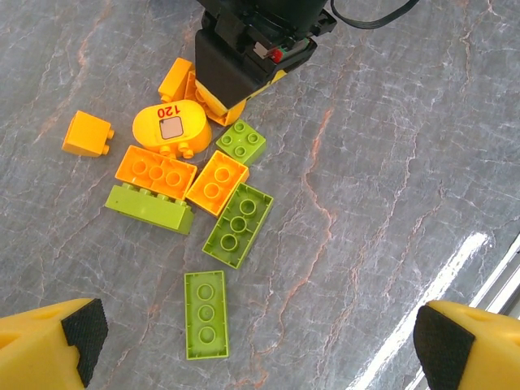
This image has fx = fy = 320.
> How far left or right, up or down, and forward or back must the fingertips move to reach the flat green brick at (206, 314)?
4.2 centimeters to the left, 12.0 centimeters down and 11.5 centimeters forward to get there.
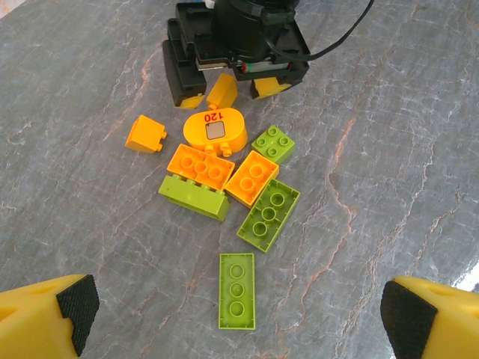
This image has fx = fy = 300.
> How far left or right, up or down, and forward or back must the fingertips move to reach the flat lime brick at (236, 291)?
0.2 centimeters to the left, 13.3 centimeters down and 12.5 centimeters forward to get there.
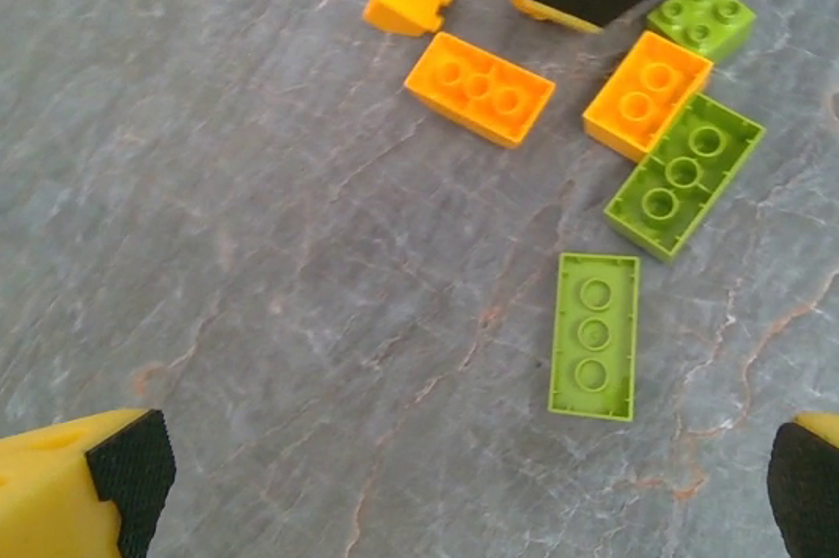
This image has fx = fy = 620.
> How far left or right, up or down, and forward or back must the fingertips move to reach the flat orange lego at (647, 93)?
7.4 centimeters to the right, 0.3 centimeters up and 18.8 centimeters forward to get there.
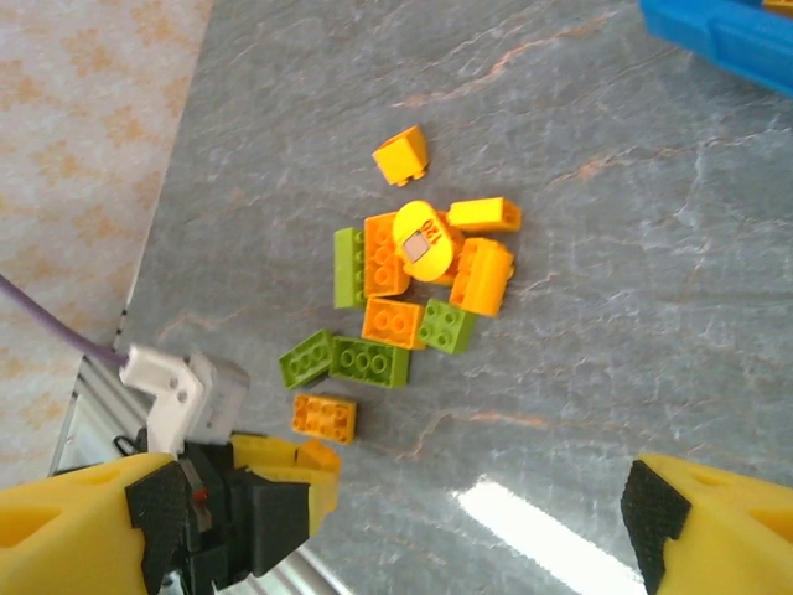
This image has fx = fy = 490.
> How far left or right, up or down, and forward or back must the fingertips move to reach the blue bin at (730, 39)?
15.8 centimeters to the right, 8.2 centimeters up and 19.4 centimeters forward to get there.
